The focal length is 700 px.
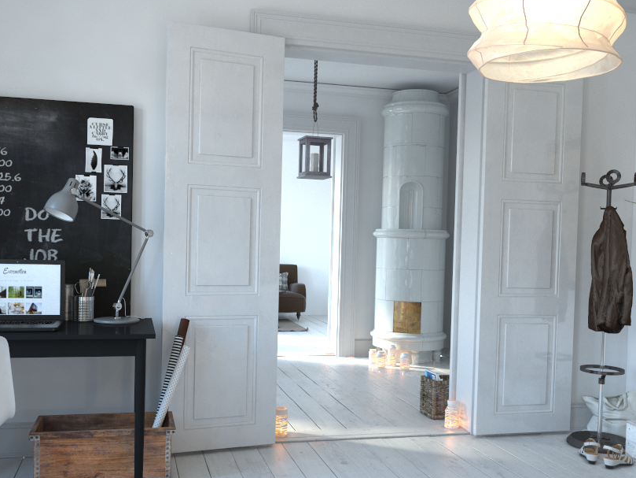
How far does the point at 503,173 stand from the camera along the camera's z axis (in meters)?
4.36

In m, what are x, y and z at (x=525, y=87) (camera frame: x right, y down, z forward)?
(1.29, -0.94, 4.40)

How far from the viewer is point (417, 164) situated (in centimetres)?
695

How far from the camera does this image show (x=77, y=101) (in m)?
3.73

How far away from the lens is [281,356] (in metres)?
7.18

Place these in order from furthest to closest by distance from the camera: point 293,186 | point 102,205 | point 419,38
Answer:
point 293,186
point 419,38
point 102,205

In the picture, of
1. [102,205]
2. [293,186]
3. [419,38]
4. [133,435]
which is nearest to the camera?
[133,435]

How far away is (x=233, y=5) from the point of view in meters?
4.00

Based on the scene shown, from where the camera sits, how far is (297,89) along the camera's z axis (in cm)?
717

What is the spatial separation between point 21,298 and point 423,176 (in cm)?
447

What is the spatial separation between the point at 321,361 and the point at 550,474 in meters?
3.53

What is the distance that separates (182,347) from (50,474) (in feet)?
2.79

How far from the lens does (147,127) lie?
3.88 meters

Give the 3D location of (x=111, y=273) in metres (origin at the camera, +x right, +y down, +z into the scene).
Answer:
(-1.13, 0.19, 3.77)

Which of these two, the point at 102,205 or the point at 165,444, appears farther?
the point at 102,205

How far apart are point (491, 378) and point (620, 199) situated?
1.49m

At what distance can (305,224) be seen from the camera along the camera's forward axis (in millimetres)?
11340

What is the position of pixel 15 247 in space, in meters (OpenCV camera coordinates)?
(-1.60, 0.05, 3.65)

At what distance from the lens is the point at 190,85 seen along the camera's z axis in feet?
12.4

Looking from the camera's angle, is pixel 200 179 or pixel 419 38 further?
pixel 419 38

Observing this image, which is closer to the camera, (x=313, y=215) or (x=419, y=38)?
(x=419, y=38)

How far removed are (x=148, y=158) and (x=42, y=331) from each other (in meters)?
1.21

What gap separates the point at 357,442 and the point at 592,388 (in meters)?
1.67
